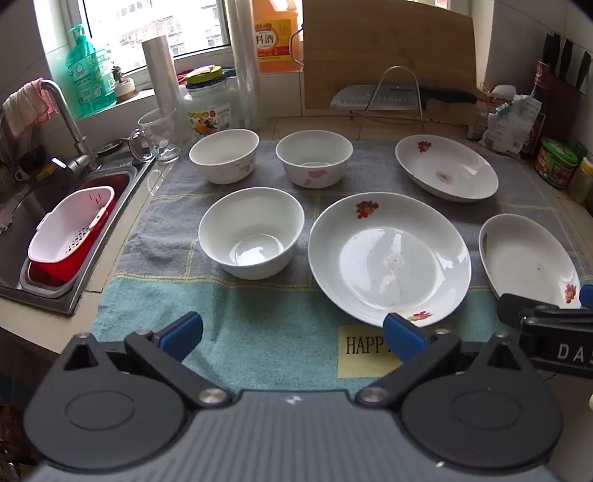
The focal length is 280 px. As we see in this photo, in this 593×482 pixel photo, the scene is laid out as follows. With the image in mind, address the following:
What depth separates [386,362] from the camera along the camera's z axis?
22.7 cm

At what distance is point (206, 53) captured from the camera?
21.06 inches

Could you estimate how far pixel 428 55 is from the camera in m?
0.380

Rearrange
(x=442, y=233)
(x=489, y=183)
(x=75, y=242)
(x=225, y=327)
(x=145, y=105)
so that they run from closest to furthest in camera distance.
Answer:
(x=225, y=327)
(x=442, y=233)
(x=489, y=183)
(x=75, y=242)
(x=145, y=105)

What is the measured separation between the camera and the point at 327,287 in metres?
0.254

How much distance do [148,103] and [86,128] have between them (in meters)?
0.234

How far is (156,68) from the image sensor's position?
400 mm

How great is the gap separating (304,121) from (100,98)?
55.5 centimetres

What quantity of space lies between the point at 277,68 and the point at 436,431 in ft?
1.994

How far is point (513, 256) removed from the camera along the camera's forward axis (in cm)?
28.0

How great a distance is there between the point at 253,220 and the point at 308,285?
0.330 ft

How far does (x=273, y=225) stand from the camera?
31.6 cm

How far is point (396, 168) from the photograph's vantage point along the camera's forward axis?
16.14 inches

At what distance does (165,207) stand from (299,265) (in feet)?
0.762

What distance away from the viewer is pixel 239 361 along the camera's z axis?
0.236 meters

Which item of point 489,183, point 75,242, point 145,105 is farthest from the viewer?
point 145,105

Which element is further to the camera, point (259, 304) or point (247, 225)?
point (247, 225)

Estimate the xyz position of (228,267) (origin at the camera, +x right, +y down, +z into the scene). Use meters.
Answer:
(-0.061, 0.017, 0.254)

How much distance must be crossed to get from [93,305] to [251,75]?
0.468 meters

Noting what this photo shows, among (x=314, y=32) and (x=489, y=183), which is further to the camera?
(x=314, y=32)

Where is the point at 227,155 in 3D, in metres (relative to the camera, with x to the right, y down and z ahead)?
(-0.110, -0.156, 0.435)

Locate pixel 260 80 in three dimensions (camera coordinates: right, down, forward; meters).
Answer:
(-0.063, -0.331, 0.465)
